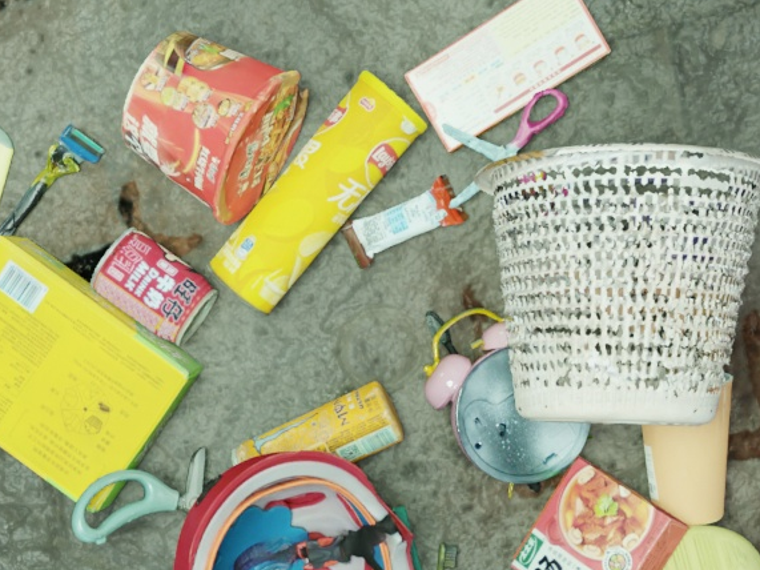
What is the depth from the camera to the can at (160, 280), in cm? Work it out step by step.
Opposite edges: (106, 250), (201, 320)
Physical size across the line of sight ≈ 10.4 cm
Size in the image = sqrt((201 - 106)^2 + (320 - 250)^2) = 118 px
Focal length ≈ 1220 px
Depth = focal length * physical size / size in the image = 1220 * 10.4 / 118 = 107.5 cm
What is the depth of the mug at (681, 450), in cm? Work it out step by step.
Opposite edges: (723, 383), (714, 523)
Physical size across the line of sight ≈ 11.9 cm
Size in the image = sqrt((723 - 714)^2 + (523 - 383)^2) = 140 px
Depth = focal length * physical size / size in the image = 1220 * 11.9 / 140 = 103.7 cm
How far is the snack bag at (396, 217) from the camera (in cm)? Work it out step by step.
Opposite edges: (349, 247), (452, 194)
Physical size across the line of sight ≈ 10.0 cm
Size in the image = sqrt((452 - 349)^2 + (247 - 194)^2) = 116 px
Depth = focal length * physical size / size in the image = 1220 * 10.0 / 116 = 105.2 cm
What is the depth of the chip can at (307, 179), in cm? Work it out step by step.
Opposite edges: (400, 96), (233, 292)
Physical size across the line of sight ≈ 21.9 cm
Size in the image = sqrt((400 - 233)^2 + (292 - 96)^2) = 257 px
Depth = focal length * physical size / size in the image = 1220 * 21.9 / 257 = 104.0 cm
